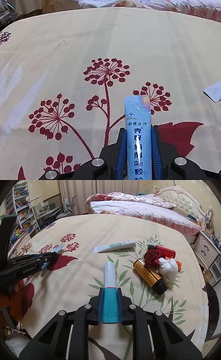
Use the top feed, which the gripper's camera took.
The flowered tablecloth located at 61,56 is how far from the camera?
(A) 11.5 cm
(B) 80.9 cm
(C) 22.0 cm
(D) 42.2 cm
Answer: C
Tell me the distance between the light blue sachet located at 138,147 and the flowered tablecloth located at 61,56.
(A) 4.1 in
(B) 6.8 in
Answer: B
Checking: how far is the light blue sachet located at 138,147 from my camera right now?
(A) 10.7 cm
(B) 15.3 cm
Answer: A
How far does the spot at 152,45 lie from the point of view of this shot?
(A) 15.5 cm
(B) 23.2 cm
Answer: B
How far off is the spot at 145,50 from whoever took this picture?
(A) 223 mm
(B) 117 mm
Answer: A
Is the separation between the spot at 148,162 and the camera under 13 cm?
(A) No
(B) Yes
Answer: B
